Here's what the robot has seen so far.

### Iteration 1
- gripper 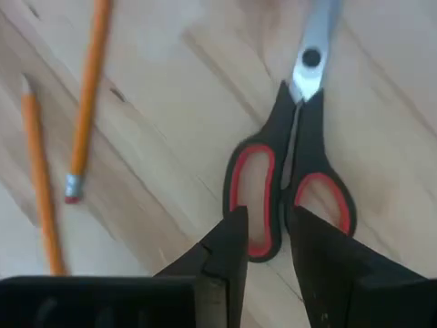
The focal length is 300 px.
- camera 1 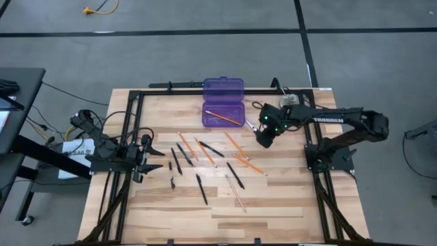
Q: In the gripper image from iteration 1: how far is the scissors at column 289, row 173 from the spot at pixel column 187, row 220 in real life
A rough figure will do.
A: About 7 centimetres.
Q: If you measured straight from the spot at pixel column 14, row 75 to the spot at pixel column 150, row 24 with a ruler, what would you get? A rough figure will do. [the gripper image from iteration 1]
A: About 10 centimetres.

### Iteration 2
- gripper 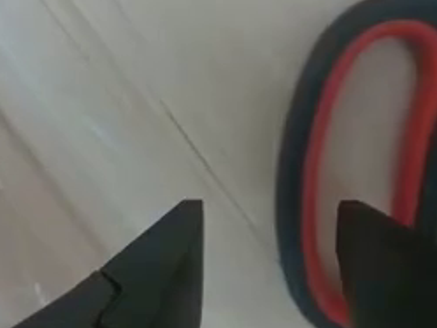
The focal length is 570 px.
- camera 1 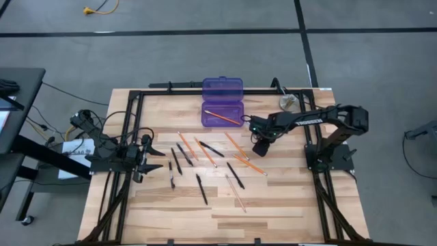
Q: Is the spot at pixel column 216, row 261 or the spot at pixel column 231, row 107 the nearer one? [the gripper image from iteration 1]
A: The spot at pixel column 216, row 261.
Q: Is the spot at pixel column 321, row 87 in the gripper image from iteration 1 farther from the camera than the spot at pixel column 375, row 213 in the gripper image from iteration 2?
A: Yes.
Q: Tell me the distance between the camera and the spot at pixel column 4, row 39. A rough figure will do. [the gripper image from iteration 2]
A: About 12 centimetres.
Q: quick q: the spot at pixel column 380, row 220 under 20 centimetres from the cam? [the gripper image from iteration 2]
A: Yes.
